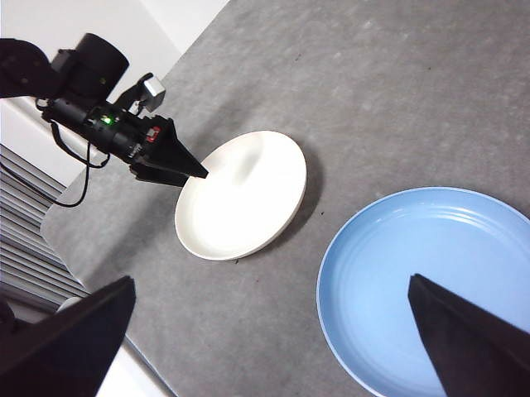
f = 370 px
Operator: What distance is the white plate at (230, 212) from the robot's fingertips? Tell me briefly.
Robot: 384 mm.
Operator: What distance is the blue plate at (459, 237) from the robot's fingertips? Tell me briefly.
Robot: 285 mm.
